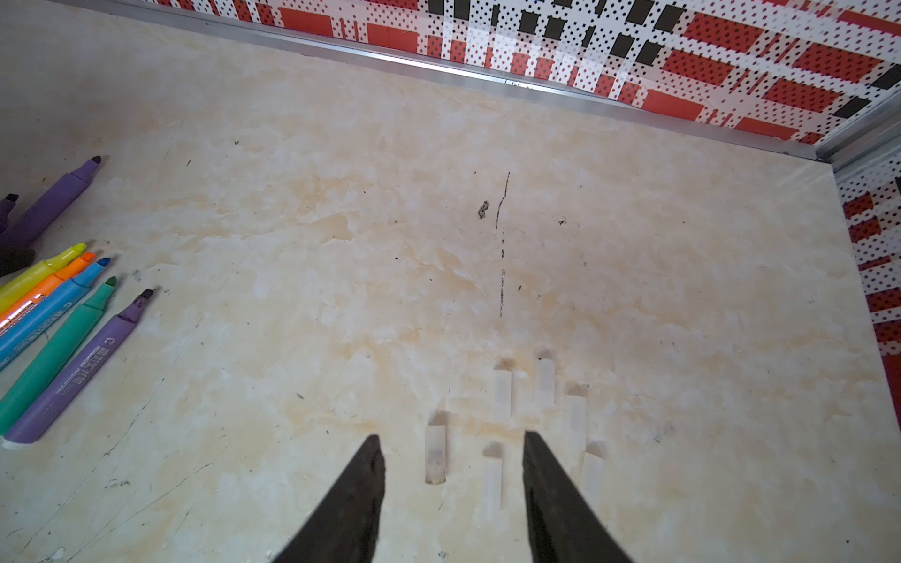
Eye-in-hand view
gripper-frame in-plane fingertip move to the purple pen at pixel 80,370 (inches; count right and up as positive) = (-11.4, -3.2)
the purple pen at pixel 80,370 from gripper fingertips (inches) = 12.8
